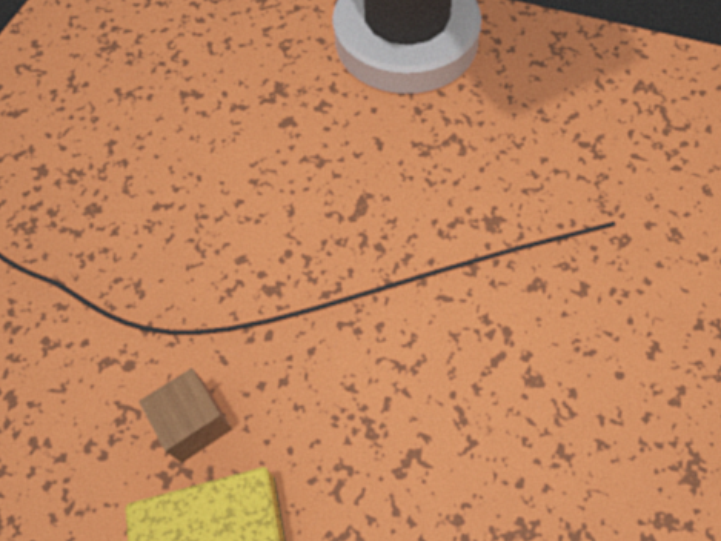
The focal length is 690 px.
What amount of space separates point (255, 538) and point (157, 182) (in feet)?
1.01

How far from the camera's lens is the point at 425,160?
58.8cm

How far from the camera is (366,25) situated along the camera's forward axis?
2.018 ft

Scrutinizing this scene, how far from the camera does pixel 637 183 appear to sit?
56.8cm

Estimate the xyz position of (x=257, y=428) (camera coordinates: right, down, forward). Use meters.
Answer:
(-0.072, 0.110, 0.494)

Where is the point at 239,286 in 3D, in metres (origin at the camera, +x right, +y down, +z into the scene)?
(-0.094, 0.012, 0.543)

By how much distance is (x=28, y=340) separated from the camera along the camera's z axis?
1.746 ft

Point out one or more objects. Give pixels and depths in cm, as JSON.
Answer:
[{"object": "cube", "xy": [185, 415], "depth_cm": 46.0}, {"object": "sponge", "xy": [205, 537], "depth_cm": 43.2}]

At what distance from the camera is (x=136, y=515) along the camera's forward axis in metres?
0.44

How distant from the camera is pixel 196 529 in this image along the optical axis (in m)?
0.43

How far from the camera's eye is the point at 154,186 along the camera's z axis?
23.18 inches

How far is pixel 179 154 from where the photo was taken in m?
0.60
